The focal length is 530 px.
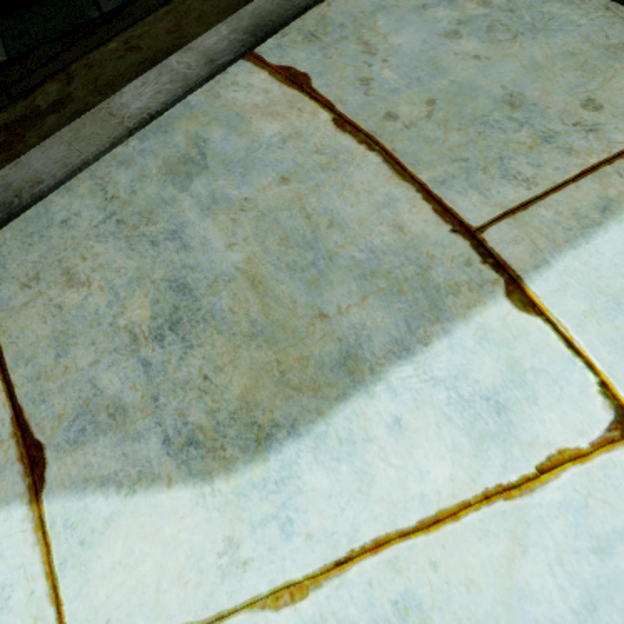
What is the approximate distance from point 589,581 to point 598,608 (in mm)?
51

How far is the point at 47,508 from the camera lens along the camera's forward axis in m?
1.35

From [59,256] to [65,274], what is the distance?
0.09 metres

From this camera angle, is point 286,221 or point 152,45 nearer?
point 286,221

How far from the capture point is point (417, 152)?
189 centimetres

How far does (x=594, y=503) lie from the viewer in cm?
123

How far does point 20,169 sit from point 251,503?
1565 millimetres

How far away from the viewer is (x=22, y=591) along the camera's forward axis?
125 centimetres

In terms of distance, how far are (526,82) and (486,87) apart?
0.15m

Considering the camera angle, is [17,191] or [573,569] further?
[17,191]

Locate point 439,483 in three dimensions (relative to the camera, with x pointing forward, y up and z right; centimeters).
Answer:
(129, -41, 31)

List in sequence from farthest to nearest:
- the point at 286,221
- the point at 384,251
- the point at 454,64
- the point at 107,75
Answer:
1. the point at 107,75
2. the point at 454,64
3. the point at 286,221
4. the point at 384,251

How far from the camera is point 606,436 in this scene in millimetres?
1307

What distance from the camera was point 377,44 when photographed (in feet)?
7.42

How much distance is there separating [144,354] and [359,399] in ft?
2.12

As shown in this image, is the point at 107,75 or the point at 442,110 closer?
the point at 442,110

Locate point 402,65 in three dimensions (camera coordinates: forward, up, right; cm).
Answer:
(216, 99, 36)

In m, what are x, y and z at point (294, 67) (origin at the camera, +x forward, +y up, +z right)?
(2.24, 1.02, -0.08)

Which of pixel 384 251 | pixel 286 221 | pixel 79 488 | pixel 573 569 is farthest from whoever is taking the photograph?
pixel 286 221

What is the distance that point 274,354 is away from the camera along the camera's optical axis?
1.52 metres

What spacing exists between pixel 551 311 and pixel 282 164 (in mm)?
1033

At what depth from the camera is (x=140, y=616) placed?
3.92 feet

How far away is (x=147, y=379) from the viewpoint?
152 centimetres
